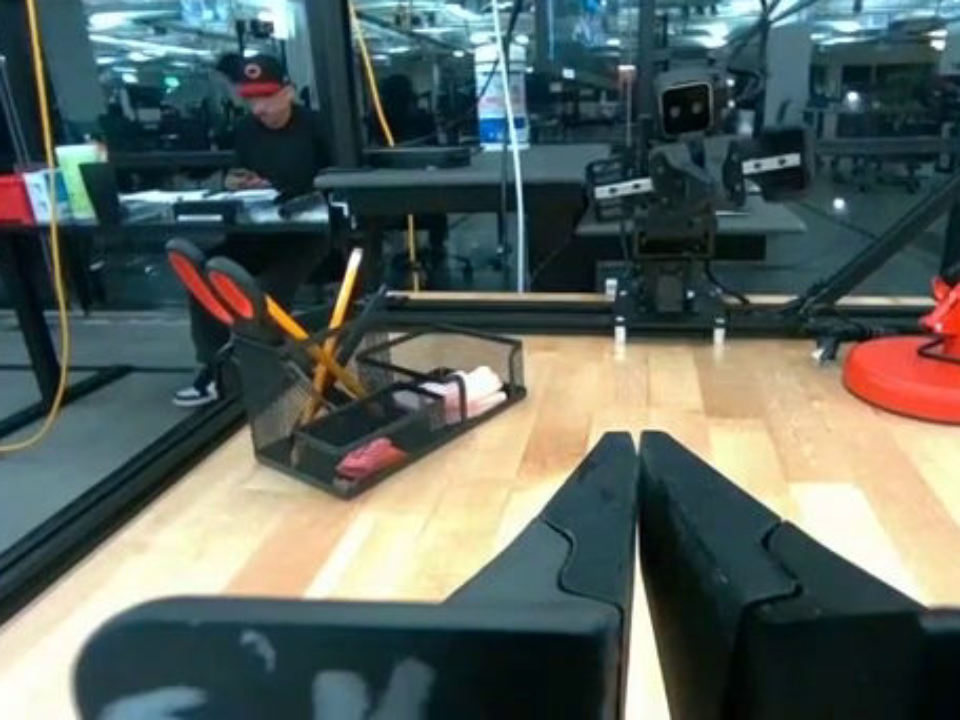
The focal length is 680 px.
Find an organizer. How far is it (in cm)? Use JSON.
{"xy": [375, 432], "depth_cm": 47.5}
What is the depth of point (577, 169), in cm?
110.9
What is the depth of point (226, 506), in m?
0.452
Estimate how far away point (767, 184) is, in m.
0.576
